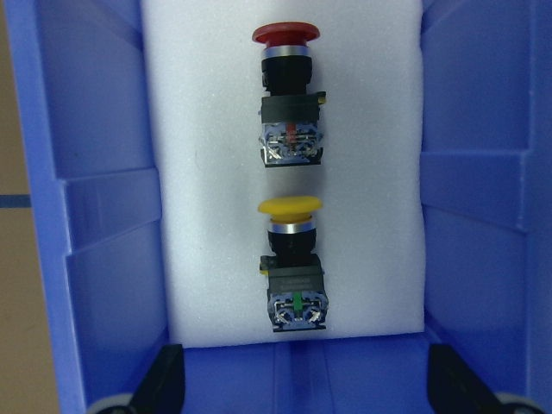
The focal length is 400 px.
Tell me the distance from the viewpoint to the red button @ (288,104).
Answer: 8.7 in.
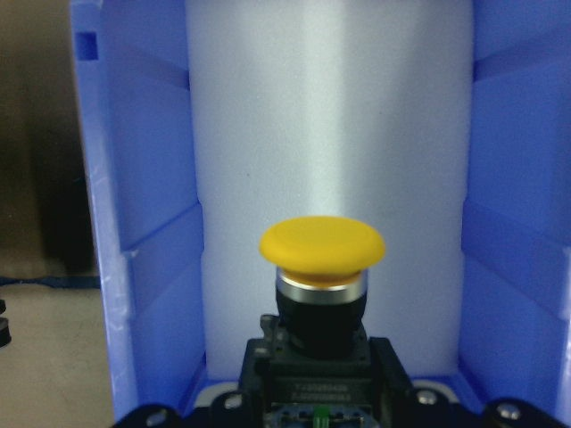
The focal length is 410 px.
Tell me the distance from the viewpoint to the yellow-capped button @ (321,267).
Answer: 5.2 in.
